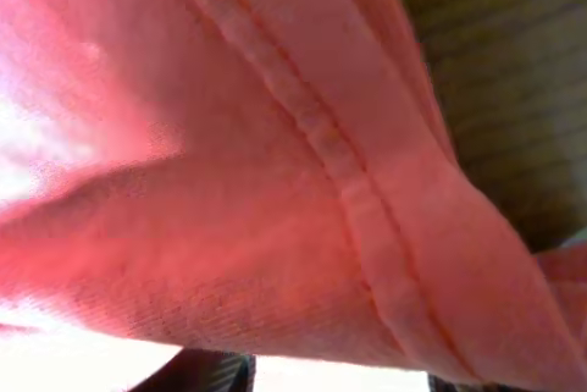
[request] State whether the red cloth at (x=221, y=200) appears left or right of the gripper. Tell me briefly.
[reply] Left.
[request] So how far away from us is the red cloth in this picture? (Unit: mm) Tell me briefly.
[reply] Maybe 69 millimeters.
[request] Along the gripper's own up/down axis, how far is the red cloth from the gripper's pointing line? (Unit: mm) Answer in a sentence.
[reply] Move 39 millimeters up.
